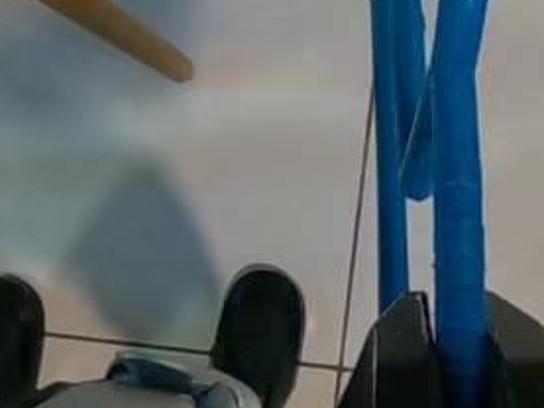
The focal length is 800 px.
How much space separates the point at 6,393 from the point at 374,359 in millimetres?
647

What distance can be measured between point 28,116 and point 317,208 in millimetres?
230

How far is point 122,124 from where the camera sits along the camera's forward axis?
62.5 centimetres

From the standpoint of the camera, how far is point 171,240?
63.1cm

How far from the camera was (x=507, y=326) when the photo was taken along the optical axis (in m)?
0.08

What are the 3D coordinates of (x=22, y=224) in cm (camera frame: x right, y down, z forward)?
(-19.0, 1.6, 64.6)

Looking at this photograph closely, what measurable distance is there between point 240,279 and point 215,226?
0.05 m

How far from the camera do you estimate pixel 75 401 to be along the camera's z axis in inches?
11.99

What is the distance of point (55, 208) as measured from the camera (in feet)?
2.10

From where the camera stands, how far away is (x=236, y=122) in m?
0.61

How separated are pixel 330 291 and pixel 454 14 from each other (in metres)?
0.53

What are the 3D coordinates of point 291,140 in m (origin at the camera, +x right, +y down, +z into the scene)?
(0.016, -0.048, 0.606)

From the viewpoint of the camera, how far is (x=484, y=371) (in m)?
0.08

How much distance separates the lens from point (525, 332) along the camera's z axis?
3.22 inches

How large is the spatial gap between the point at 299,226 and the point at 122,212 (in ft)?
0.45

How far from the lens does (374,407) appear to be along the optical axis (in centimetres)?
7.4

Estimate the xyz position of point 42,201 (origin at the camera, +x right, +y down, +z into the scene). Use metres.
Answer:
(-0.174, -0.002, 0.641)
